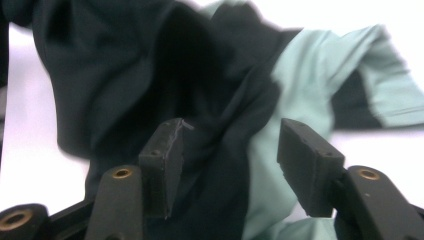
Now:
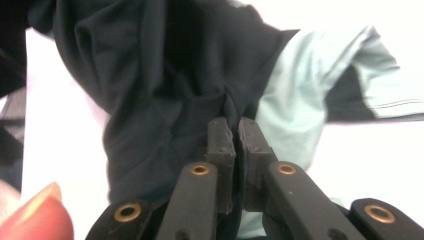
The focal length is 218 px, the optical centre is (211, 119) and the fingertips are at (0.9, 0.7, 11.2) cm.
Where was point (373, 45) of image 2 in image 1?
[381, 47]
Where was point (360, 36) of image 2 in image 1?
[368, 36]
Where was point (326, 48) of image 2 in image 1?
[332, 48]
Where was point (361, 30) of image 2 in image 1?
[369, 30]
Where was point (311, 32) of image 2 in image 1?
[315, 31]
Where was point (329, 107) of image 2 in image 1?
[335, 113]
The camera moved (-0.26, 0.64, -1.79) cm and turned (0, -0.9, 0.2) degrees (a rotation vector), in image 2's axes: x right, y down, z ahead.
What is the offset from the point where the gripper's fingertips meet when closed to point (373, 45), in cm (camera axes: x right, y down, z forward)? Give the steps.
In image 1: (381, 47)
Lens distortion: small
With the camera's turn undone = (381, 47) rotated by (0, 0.9, -0.2) degrees = (386, 45)
Disparity in x = 386 - 373 = 13 px
Pixels from centre = 386 - 211 = 175 px
Depth = (focal length * move right - pixels from centre * move ahead) / disparity = (218 * (-0.26) - 175 * (-1.79)) / 13 = (-56.68 - (-313.25)) / 13 = 256.57 / 13 = 19.7 cm
Right of the camera: about 14.8 cm
Down from the camera: about -6.8 cm
From the fingertips = (right, down, depth) - fingertips = (14.8, -6.8, 19.7) - (0.9, 0.7, 11.2) = (13.9, -7.5, 8.5) cm
Between the fingers? no
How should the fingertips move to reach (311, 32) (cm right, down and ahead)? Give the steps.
In image 1: (315, 31)
Lens distortion: small
With the camera's turn undone = (315, 31) rotated by (0, 0.9, -0.2) degrees = (319, 30)
Disparity in x = 319 - 311 = 8 px, too small to triangulate
Estimated depth: about 20.8 cm
Right of the camera = (x - centre x) * depth / focal length = (311 - 211) * 20.8 / 218 = 9.5 cm
Down from the camera = (y - centre y) * depth / focal length = (32 - 119) * 20.8 / 218 = -8.3 cm
From the fingertips = (right, down, depth) - fingertips = (9.5, -8.3, 20.8) - (0.9, 0.7, 11.2) = (8.6, -9.0, 9.6) cm
Between the fingers? no
